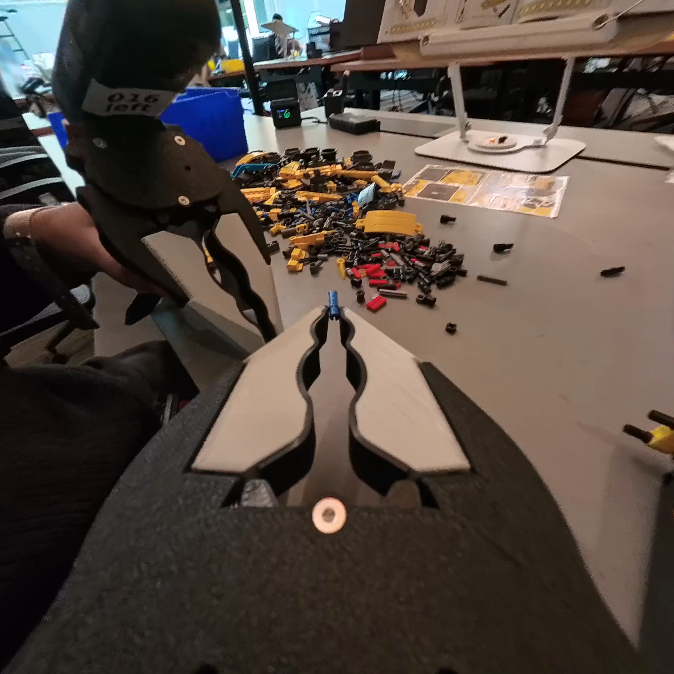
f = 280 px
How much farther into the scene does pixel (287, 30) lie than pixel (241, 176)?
2131 mm.
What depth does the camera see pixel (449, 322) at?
It's 206 mm away.
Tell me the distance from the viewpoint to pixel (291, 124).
745 mm, roughly.
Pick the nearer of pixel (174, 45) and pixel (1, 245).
Closer: pixel (174, 45)
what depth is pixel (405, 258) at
I'd estimate 268 mm.
